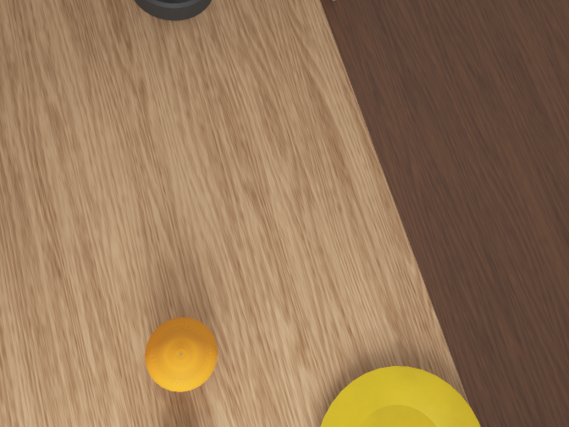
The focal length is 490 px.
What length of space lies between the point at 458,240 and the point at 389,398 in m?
1.138

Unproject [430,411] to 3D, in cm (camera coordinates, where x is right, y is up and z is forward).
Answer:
(17.7, -24.1, 59.9)

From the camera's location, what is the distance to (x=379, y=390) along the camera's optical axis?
59.0cm

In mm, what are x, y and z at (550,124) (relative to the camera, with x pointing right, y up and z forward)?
(974, 324, 1817)

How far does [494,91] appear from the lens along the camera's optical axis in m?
1.813

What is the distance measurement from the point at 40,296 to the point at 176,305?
157 mm

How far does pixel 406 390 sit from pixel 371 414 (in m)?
0.053

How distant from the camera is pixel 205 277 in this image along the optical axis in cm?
59.9

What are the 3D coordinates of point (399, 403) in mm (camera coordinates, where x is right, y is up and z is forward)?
(139, -231, 597)

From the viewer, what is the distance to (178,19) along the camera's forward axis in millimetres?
676

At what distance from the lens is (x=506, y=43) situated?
1879 millimetres

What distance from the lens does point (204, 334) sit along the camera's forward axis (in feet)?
1.719

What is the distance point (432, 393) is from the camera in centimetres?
60.0

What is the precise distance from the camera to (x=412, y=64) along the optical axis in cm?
178.0

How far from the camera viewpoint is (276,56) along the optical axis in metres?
0.697

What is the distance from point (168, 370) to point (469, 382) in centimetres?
127.6
